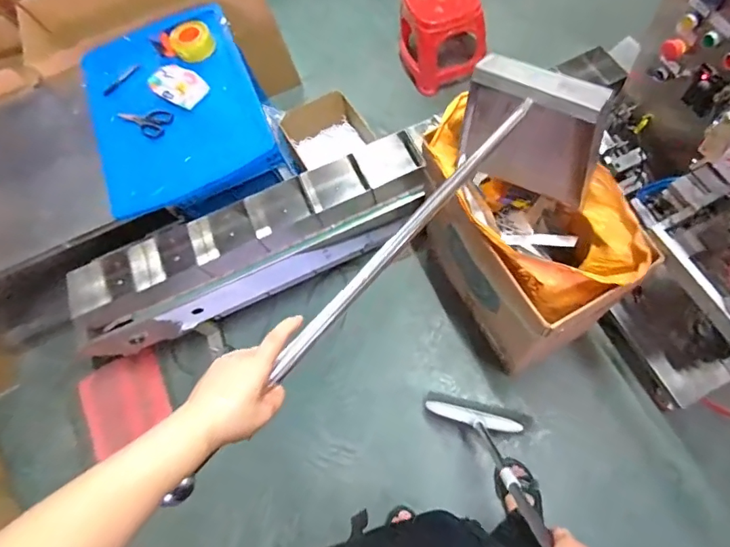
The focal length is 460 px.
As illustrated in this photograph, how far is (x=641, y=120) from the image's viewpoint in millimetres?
1002

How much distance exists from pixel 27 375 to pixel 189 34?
1.18 metres

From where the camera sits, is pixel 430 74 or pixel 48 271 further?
pixel 430 74

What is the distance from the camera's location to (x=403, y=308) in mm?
1459

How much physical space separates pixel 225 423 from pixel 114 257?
959mm

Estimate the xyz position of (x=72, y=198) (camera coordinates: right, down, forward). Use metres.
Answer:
(-0.980, -0.260, 1.664)

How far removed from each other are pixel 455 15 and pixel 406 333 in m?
1.12

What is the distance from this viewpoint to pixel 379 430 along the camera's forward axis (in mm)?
1331

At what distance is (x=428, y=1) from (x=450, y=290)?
106.7 cm

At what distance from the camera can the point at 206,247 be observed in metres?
1.29

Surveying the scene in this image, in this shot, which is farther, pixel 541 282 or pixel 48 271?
pixel 48 271

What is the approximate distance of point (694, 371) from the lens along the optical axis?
3.783 feet

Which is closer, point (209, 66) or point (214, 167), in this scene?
point (214, 167)

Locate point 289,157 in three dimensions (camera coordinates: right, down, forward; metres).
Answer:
(-0.252, -0.404, 1.601)

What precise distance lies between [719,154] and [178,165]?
118.3 centimetres

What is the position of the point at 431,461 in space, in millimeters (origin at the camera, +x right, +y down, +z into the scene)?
(184, 498, 1262)

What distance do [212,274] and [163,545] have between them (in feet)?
2.33

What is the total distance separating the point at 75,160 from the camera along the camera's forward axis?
1605 mm

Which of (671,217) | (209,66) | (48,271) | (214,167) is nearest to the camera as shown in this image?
(671,217)

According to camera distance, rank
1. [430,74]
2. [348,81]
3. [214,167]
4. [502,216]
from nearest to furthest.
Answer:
[502,216] → [214,167] → [430,74] → [348,81]

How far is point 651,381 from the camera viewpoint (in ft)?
3.94

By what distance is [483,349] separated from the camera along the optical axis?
1327 millimetres

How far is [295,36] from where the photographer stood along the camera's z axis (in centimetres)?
181.8
